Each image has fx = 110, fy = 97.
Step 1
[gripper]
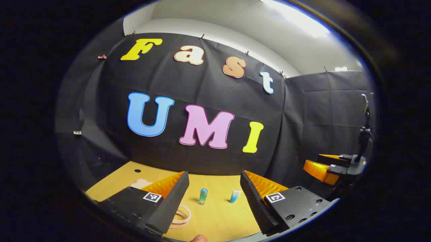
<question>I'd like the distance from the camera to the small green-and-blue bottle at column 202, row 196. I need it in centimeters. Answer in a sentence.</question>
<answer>The depth is 41.5 centimetres.</answer>
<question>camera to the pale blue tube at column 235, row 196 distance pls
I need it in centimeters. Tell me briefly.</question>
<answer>46.2 centimetres, roughly.</answer>
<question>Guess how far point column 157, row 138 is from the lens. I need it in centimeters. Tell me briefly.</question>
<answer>Estimated at 67.5 centimetres.</answer>
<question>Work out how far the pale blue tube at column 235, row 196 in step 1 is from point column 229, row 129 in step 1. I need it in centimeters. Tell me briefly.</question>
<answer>Best guess: 54.5 centimetres.</answer>
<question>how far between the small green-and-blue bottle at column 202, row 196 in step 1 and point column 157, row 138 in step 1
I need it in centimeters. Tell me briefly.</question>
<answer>approx 52.1 centimetres</answer>
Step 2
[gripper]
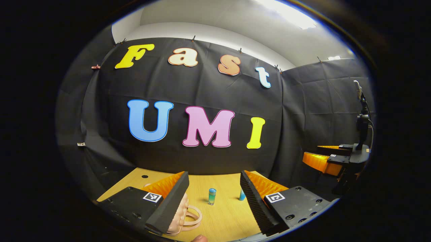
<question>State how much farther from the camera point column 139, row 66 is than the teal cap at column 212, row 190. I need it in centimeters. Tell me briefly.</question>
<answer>Roughly 13.5 centimetres farther from the camera.</answer>
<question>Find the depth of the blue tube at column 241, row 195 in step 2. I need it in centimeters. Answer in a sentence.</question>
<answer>I'd estimate 48.4 centimetres.</answer>
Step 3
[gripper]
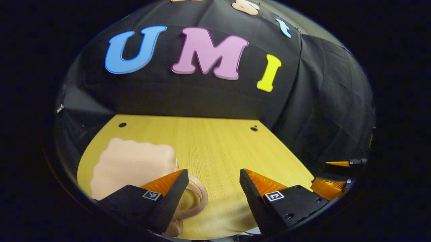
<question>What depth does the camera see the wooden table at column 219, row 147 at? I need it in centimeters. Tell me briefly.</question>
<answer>Close to 53.1 centimetres.</answer>
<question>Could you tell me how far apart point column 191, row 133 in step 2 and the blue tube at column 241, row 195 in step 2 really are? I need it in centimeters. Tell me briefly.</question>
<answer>Around 56.2 centimetres, point to point.</answer>
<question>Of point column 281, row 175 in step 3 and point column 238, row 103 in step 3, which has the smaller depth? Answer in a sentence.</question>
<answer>Point column 281, row 175 in step 3 is closer.</answer>
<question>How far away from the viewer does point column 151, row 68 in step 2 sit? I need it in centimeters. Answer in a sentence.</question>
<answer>I'd estimate 60.4 centimetres.</answer>
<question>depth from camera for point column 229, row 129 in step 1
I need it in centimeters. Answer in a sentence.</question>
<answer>Point column 229, row 129 in step 1 sits about 82.4 centimetres away.</answer>
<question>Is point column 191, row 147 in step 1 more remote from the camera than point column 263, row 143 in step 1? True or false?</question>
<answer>False.</answer>
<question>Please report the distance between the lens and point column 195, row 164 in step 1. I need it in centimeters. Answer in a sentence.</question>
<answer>It's about 77.7 centimetres away.</answer>
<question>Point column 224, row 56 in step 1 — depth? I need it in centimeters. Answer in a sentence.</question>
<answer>It's about 77.4 centimetres away.</answer>
